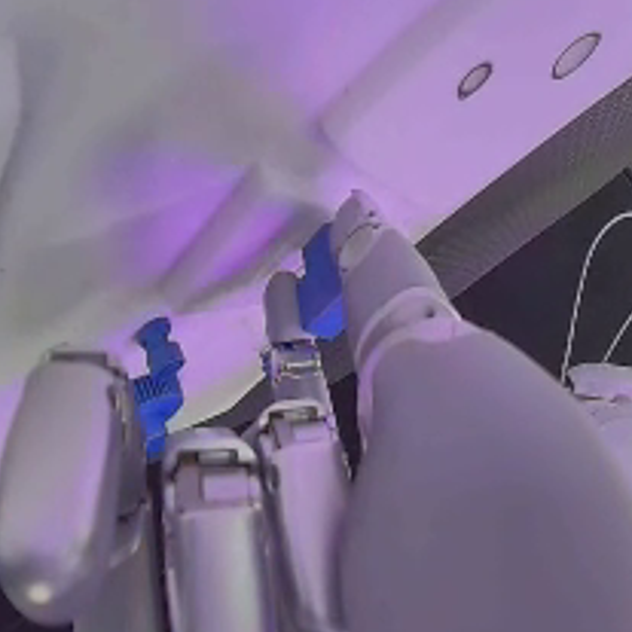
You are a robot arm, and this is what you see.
<question>Give the depth of point (160, 148) relative to the camera. A rough figure will do.</question>
<answer>88 mm</answer>
<question>How far off is point (398, 111) from whoever took this picture? A rough figure will do.</question>
<answer>111 mm</answer>
<question>Depth reading at point (340, 138)? A rough figure will do.</question>
<answer>112 mm</answer>
<question>Which of these is closer to the viewer: point (578, 105) or point (456, 74)?</question>
<answer>Point (456, 74)</answer>
<question>Looking at this photo, what's the depth of point (563, 99)? A rough figure will do.</question>
<answer>161 mm</answer>
